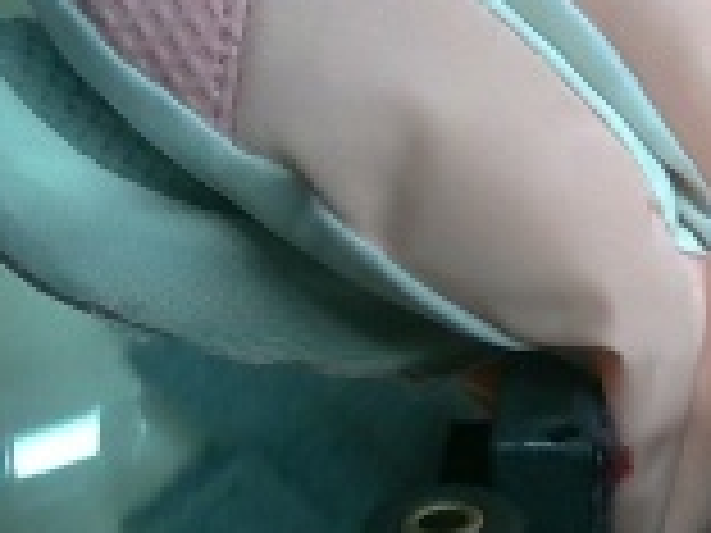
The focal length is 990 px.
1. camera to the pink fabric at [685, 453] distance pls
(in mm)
81
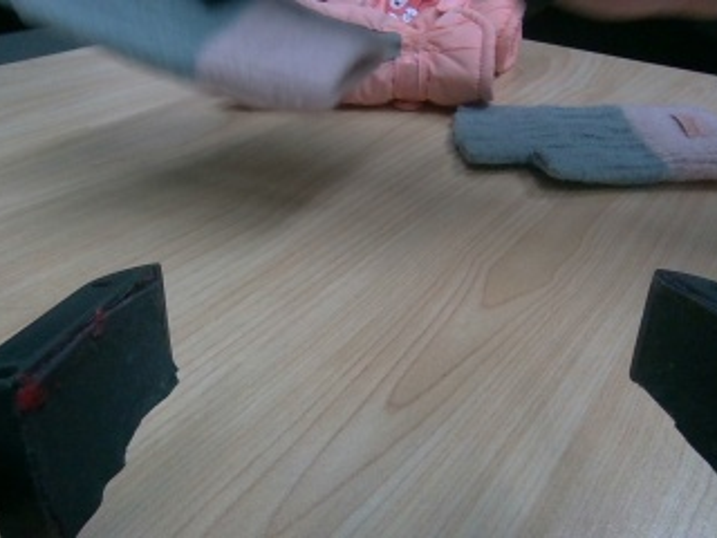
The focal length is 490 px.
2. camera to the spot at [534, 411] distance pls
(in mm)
149
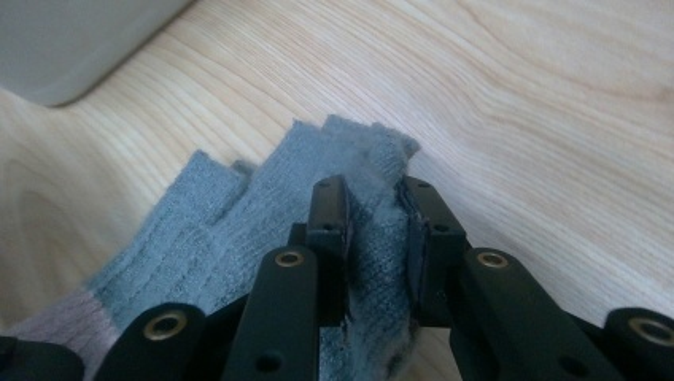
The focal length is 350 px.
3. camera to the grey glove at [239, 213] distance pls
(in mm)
127
